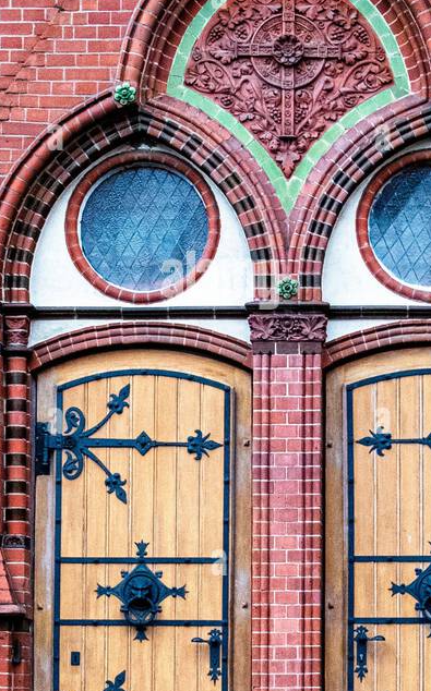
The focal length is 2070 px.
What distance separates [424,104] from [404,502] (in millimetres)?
2319

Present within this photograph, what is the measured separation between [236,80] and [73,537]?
2847 millimetres

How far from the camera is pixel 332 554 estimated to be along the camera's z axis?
12.0 meters

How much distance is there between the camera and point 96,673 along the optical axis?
471 inches

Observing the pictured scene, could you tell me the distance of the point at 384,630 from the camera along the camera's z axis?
11947mm

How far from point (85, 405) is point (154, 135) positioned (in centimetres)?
164

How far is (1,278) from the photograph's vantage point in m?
12.0

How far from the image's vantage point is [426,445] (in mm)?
11986

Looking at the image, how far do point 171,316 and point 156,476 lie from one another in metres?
0.94

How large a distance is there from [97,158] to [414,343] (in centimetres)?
215

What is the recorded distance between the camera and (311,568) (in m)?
11.8

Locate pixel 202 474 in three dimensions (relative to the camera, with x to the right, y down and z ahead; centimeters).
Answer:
(-8, 75, 1201)

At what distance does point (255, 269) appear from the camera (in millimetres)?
12028

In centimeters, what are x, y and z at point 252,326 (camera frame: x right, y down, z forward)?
(21, -11, 1194)

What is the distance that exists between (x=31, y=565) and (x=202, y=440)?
1230 millimetres

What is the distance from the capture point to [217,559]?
12.0 metres

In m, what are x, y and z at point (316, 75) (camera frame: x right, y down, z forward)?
(0.59, -1.58, 12.11)

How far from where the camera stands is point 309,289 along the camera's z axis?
12.0m
